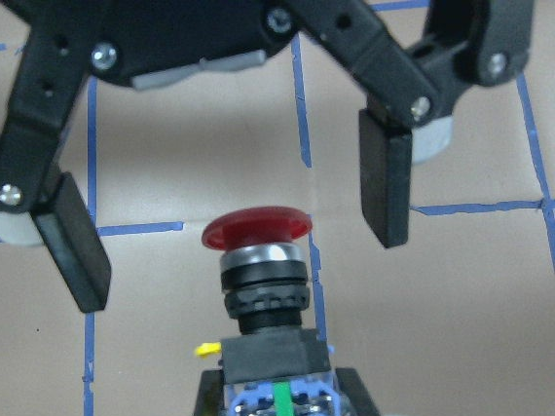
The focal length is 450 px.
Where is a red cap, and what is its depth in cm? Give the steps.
Pixel: (266, 224)
Endpoints: (203, 235), (309, 219)
Size in the image = √((309 - 203)² + (235 - 219)²) = 107 px
True size ≈ 3.9 cm
Depth = focal length × true size / size in the image = 450 × 3.9 / 107 = 16.4 cm
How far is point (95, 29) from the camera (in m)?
0.095
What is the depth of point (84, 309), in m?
0.146
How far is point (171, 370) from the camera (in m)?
0.457
